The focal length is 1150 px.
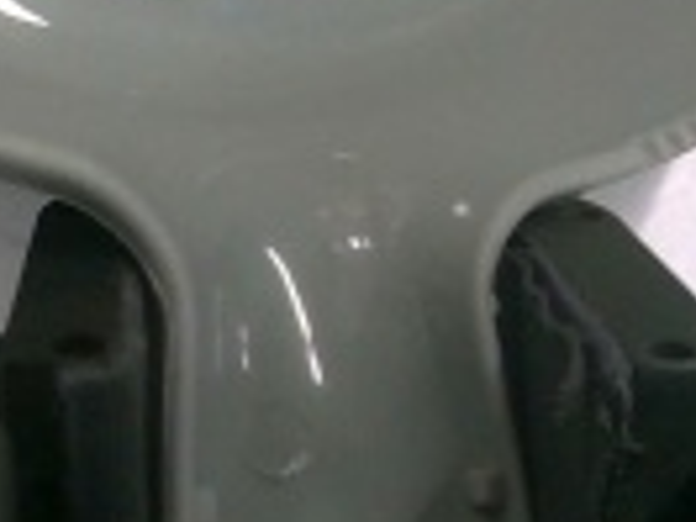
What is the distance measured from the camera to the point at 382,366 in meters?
0.094

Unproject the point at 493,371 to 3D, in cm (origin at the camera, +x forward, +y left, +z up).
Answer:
(9.6, -1.2, -0.9)

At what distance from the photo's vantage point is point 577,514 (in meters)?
0.085

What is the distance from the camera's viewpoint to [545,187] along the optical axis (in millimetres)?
104

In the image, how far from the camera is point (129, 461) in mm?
79

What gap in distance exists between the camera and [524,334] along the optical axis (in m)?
0.095

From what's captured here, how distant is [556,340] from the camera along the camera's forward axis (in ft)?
0.298

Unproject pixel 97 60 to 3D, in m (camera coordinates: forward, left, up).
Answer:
(0.113, 0.025, 0.019)

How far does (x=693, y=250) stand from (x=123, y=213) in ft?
0.298

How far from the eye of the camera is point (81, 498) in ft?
0.253

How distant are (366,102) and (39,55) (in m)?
0.032

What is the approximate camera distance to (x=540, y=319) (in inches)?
3.69

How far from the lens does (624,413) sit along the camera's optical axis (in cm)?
8.1

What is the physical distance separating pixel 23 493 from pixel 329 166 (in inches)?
1.62

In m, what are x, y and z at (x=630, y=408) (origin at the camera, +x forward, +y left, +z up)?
(0.080, -0.019, -0.010)

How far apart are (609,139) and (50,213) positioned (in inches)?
2.03
